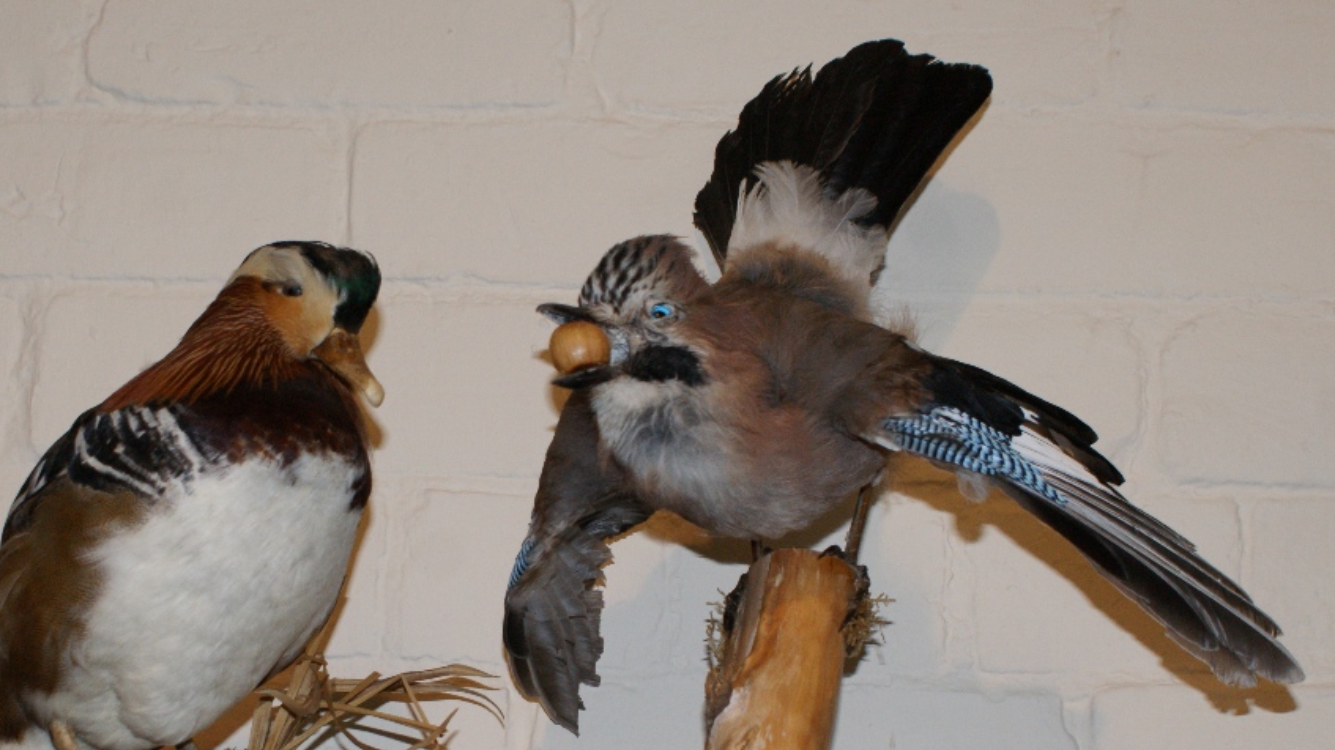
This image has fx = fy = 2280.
Query: What depth would a depth sensor at the camera report for the taxidermy jay at 812,382 in inches?
Result: 35.3 in
Query: Given the surface at 1234,43 and the surface at 1214,604, return the one closer to the camera.
Result: The surface at 1214,604
Query: How distant is the surface at 1234,43 from the taxidermy jay at 812,382 in inches?
Result: 11.8 in
Query: Along the viewing direction, how far away is the surface at 647,741 in inches?
Result: 38.3 in
Query: Depth reading at the surface at 1160,400 in inches?
Result: 39.4 in
Query: Estimate the true distance between the surface at 1160,400 and the surface at 647,741. [inches]
Result: 10.7 in
